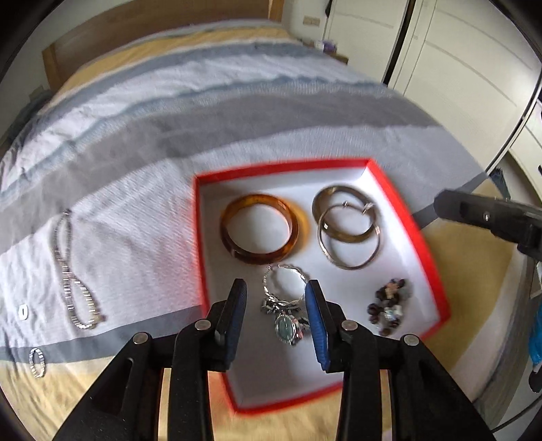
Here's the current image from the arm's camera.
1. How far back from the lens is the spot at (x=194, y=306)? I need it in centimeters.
approximately 15.4 centimeters
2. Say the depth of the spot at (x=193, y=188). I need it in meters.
approximately 0.181 meters
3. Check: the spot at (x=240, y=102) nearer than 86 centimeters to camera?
yes
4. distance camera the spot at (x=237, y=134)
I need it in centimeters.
approximately 28.2 centimeters
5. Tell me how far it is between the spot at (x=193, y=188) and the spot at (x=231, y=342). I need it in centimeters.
approximately 14.3 centimeters
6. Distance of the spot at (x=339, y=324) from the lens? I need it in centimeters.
approximately 7.7 centimeters
